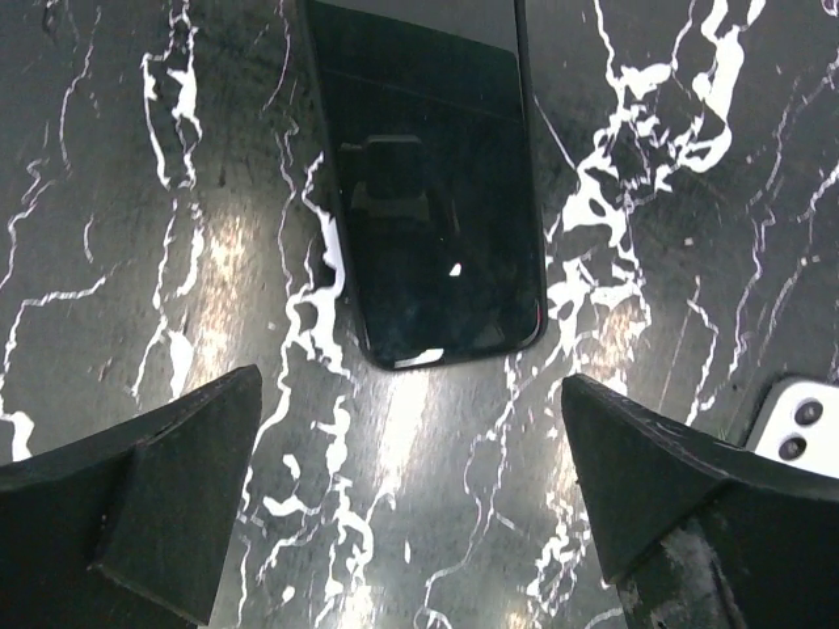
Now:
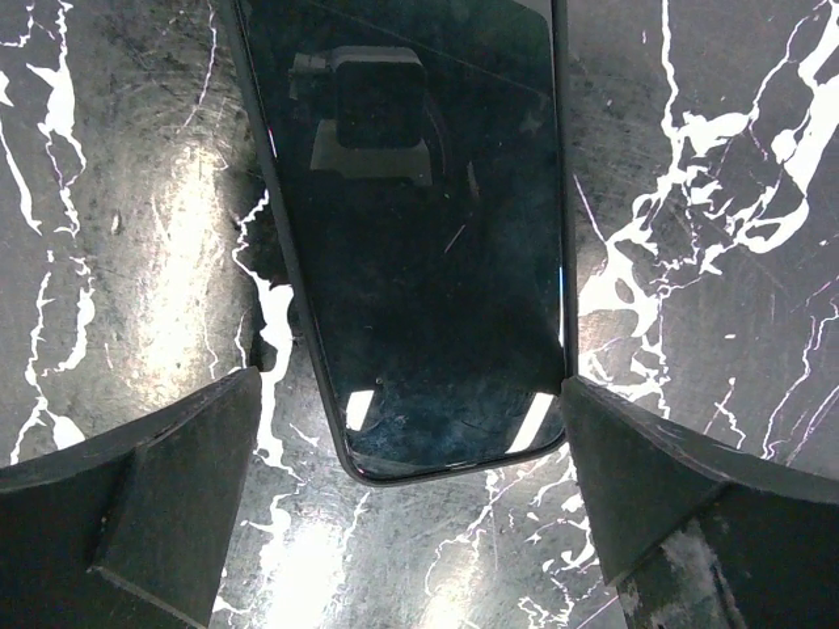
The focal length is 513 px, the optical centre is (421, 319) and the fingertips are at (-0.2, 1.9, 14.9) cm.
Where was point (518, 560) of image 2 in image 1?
[541, 456]
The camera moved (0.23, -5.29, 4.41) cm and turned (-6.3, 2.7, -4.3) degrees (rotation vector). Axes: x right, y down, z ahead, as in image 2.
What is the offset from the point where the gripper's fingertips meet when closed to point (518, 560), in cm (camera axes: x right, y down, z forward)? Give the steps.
Same point in image 1: (541, 456)
Lens distortion: small
With the camera's turn undone = (541, 456) rotated by (6.3, -2.7, 4.3) degrees = (505, 403)
Parallax in y = 403 − 560 = -157 px
Pixels from centre = 403 − 319 = 84 px
Depth = (focal length × move down − pixels from centre × move ahead) ÷ parallax = (513 × (-5.29) − 84 × 4.41) ÷ (-157) = (-2713.77 − 370.44) ÷ (-157) = -3084.21 ÷ (-157) = 19.6 cm
Right of the camera = (x − centre x) × depth ÷ focal length = (518 − 421) × 19.6 ÷ 513 = 3.7 cm
Down from the camera = (y − centre y) × depth ÷ focal length = (560 − 319) × 19.6 ÷ 513 = 9.2 cm
From the fingertips = (right, down, depth) − fingertips = (3.7, 9.2, 19.6) − (-0.2, 1.9, 14.9) = (3.9, 7.3, 4.7) cm
Between the fingers? no
